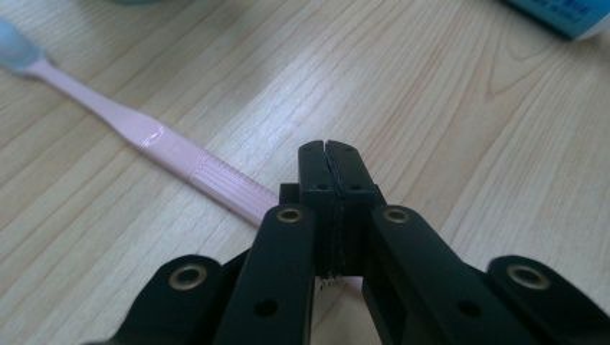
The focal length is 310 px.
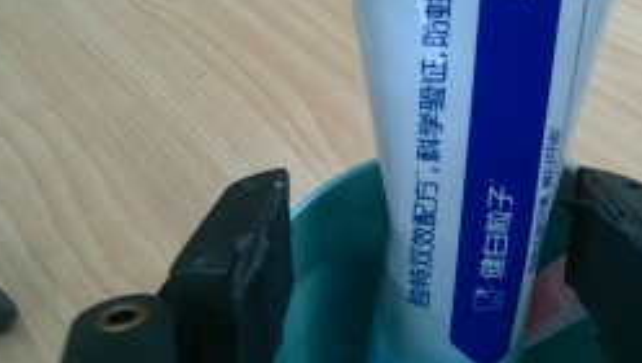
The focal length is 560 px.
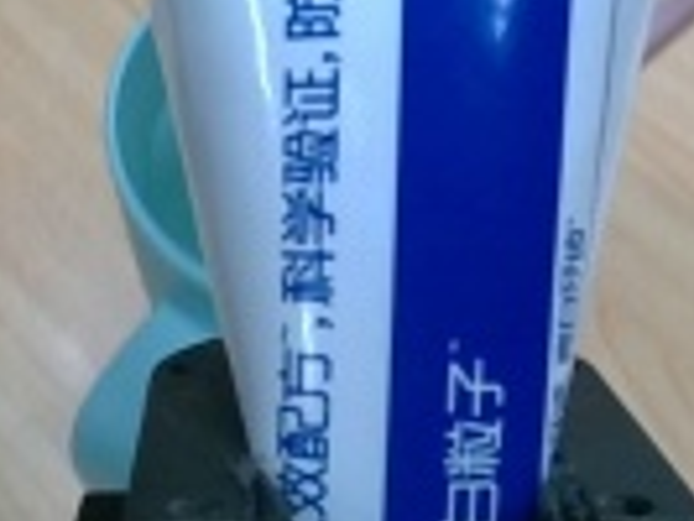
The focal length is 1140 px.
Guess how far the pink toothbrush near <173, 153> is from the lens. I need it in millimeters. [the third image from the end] 115 millimetres
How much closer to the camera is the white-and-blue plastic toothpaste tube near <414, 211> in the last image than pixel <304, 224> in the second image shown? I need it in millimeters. 43 millimetres
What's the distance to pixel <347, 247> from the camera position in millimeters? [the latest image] 74 millimetres
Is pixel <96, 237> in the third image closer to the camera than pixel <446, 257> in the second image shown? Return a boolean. false
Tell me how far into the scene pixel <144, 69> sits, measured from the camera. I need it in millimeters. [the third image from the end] 125 millimetres
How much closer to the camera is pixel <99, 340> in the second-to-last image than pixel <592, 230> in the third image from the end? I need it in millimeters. 61 millimetres
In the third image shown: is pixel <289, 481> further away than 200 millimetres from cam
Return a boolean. false
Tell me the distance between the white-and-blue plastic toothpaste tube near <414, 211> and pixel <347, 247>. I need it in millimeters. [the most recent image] 5 millimetres
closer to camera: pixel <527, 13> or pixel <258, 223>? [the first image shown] pixel <258, 223>
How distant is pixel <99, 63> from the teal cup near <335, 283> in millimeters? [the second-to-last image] 243 millimetres
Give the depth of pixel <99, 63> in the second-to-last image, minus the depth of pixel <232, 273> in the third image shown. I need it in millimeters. 245 millimetres
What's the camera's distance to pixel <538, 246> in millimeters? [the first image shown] 121 millimetres
